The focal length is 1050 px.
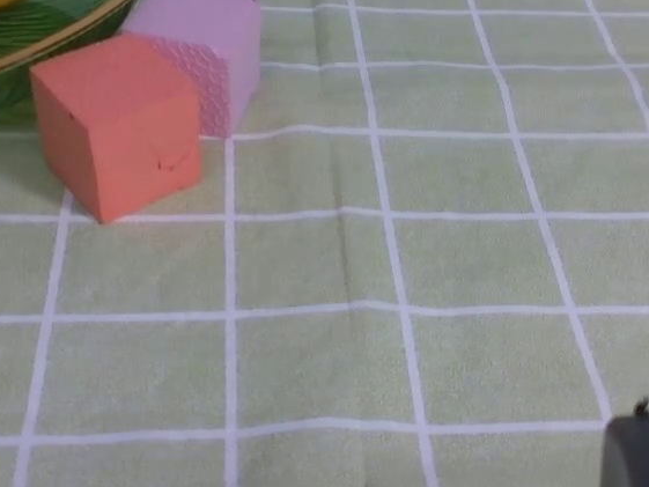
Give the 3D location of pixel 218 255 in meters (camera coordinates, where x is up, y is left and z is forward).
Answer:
(-0.003, 0.031, 0.302)

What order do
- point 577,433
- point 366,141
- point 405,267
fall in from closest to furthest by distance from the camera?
point 577,433 < point 405,267 < point 366,141

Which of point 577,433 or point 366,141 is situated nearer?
point 577,433

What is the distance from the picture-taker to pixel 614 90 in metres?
0.37

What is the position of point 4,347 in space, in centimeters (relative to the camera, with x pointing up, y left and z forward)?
(-2.7, 8.3, 27.3)

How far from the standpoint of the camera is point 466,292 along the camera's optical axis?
0.982ft

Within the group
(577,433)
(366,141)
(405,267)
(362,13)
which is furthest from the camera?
(362,13)

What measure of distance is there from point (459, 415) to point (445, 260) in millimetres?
55

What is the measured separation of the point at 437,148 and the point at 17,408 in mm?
158

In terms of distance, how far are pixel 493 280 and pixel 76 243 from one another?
0.12 m

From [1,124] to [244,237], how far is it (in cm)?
9.2

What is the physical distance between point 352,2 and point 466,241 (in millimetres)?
132

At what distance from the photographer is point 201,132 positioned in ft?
1.10

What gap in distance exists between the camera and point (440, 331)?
288 millimetres

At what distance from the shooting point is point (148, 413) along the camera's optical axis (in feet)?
0.86

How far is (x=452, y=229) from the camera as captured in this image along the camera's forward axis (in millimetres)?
317

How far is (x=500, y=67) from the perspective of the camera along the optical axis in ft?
1.25

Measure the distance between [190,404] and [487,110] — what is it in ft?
0.52

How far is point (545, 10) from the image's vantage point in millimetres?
408

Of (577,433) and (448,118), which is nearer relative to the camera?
(577,433)

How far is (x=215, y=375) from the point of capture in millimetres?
272

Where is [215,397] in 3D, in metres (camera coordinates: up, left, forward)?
(-0.039, 0.028, 0.267)

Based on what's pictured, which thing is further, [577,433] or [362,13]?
[362,13]
